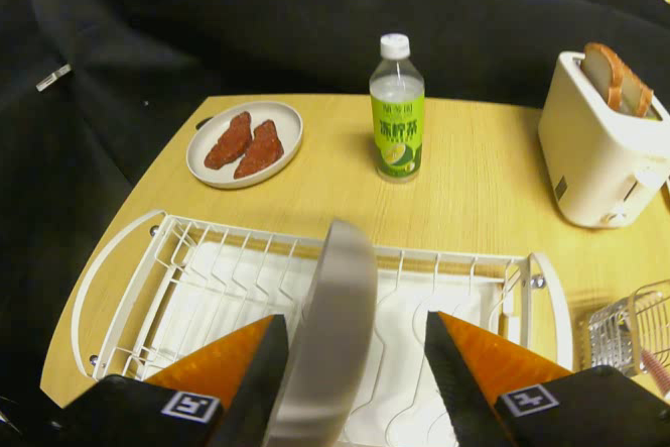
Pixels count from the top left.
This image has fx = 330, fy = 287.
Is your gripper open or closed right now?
The gripper is open, with its two fingers apart.
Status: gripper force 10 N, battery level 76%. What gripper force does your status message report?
The reported gripper force is 10 N.
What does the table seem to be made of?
Light-coloured wood
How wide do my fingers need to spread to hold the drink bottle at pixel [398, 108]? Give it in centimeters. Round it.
Looks like 6 centimetres.
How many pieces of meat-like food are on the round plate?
Two pieces
